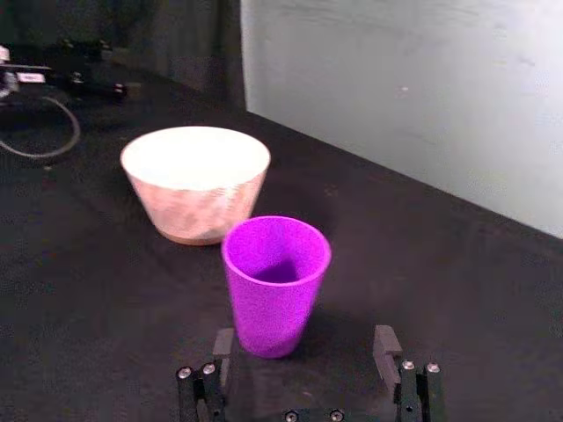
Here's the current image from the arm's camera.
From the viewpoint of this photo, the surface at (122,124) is 558 mm away.
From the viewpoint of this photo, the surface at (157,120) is 590 mm away.
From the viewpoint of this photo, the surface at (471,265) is 340 mm away.
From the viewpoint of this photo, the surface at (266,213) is 388 mm away.
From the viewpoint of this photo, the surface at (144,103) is 650 mm away.
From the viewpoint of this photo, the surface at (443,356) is 253 mm away.
